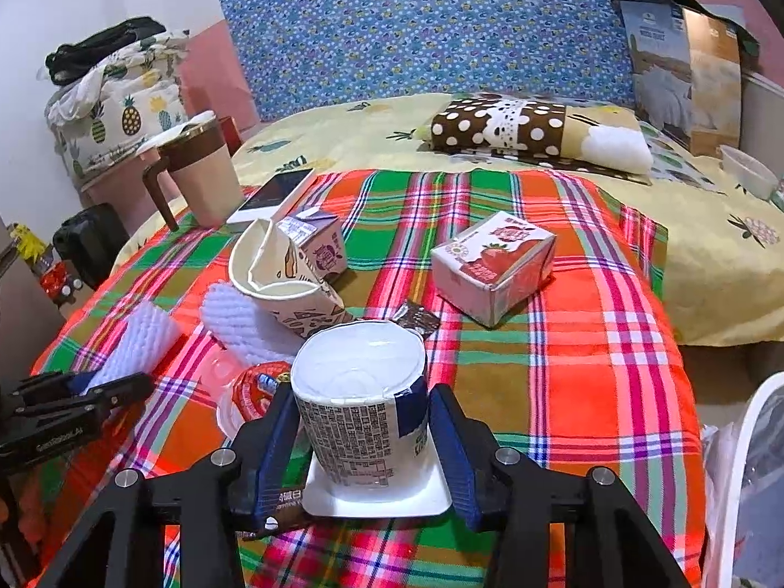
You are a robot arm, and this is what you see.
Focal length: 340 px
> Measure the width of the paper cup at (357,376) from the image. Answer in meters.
roughly 0.042 m
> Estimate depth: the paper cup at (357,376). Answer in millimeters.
Approximately 107 mm.
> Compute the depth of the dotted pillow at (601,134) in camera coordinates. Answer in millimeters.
It's 451 mm away.
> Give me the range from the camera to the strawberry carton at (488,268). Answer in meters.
Estimated at 0.185 m.
